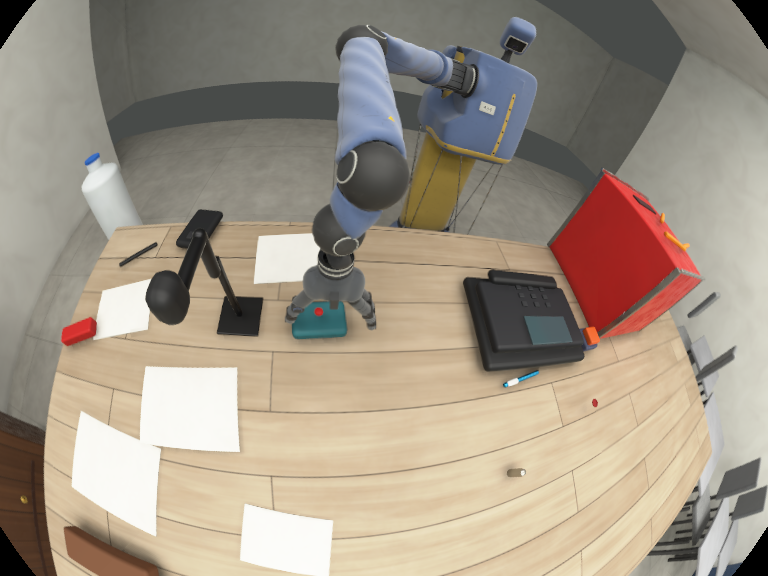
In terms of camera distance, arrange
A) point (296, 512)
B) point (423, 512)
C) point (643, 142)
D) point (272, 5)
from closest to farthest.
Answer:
point (296, 512), point (423, 512), point (643, 142), point (272, 5)

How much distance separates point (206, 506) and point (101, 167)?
69.28 inches

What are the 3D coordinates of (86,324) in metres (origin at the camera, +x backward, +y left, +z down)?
(-0.421, 0.822, 0.101)

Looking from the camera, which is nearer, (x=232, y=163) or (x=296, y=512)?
(x=296, y=512)

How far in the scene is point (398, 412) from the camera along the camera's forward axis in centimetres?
55.8

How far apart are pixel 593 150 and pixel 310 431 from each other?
8297mm

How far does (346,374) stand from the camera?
587 mm

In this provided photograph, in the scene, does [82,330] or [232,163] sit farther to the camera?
[232,163]

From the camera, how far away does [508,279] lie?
0.749m

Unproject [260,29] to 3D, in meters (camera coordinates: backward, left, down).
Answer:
(-3.201, 2.415, -5.056)

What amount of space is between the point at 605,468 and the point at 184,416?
1.164 metres

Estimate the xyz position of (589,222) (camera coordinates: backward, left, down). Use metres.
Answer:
(-0.823, -0.794, -0.253)

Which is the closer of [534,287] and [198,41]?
[534,287]

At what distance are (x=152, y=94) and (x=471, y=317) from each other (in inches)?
304.30

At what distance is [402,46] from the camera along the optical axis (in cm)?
48.3

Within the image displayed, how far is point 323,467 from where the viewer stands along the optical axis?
1.502ft

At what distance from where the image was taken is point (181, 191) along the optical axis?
187.5cm

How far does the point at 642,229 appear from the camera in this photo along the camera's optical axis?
59.0cm

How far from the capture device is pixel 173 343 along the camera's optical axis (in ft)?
1.711

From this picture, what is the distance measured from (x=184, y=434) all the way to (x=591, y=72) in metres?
8.960

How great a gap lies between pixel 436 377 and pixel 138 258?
96.7 cm

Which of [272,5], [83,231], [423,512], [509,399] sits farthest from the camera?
[272,5]

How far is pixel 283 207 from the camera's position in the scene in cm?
195.8
